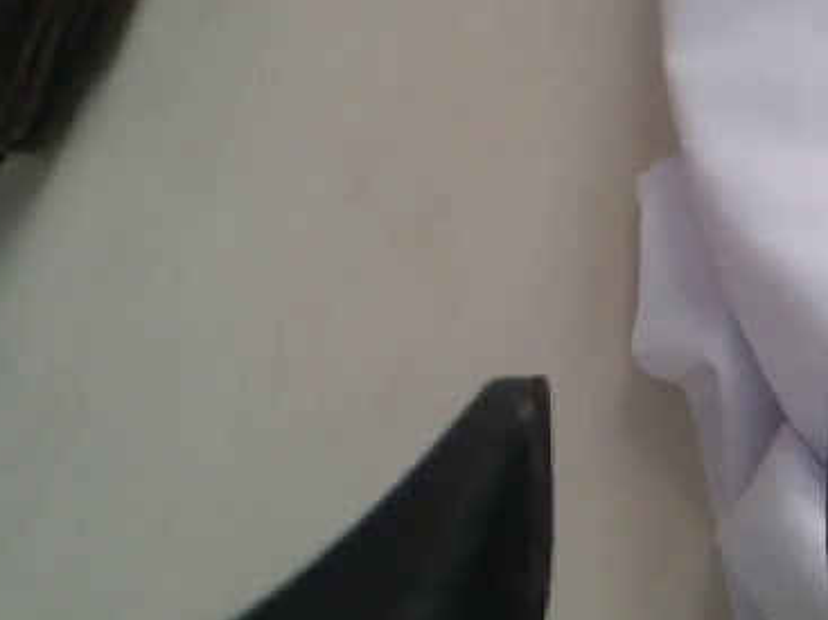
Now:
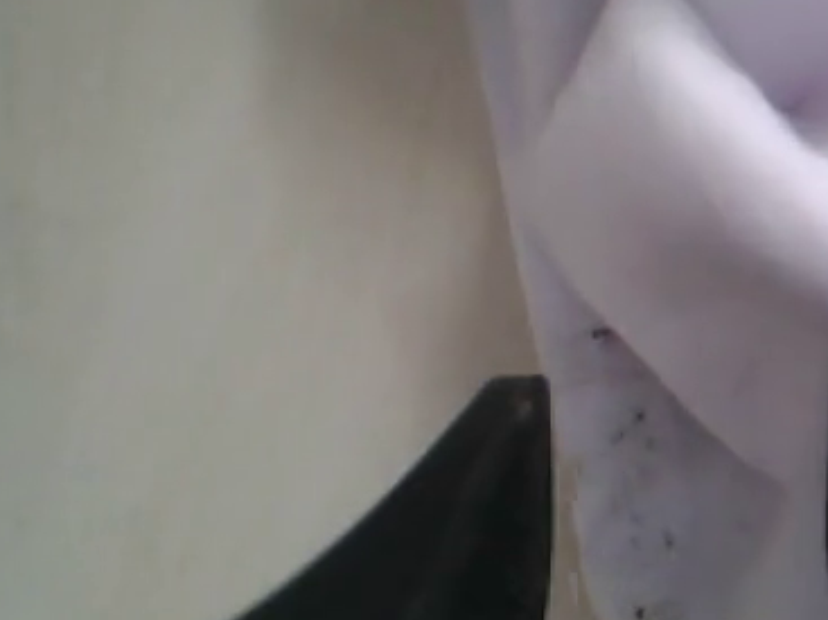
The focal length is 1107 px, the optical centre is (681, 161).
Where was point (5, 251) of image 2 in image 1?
[447, 214]
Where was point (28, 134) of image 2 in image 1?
[466, 149]
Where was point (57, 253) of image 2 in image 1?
[474, 215]
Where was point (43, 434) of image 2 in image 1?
[456, 320]
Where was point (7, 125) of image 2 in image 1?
[455, 145]
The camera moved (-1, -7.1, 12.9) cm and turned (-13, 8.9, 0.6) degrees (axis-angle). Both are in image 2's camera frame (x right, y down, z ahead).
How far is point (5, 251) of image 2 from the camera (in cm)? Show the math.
In image 1: (447, 214)
Lens distortion: too large to triangulate
Depth by eye ≈ 18.3 cm
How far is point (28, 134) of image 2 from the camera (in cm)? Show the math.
In image 1: (466, 149)
Lens distortion: too large to triangulate
Depth by eye ≈ 17.9 cm
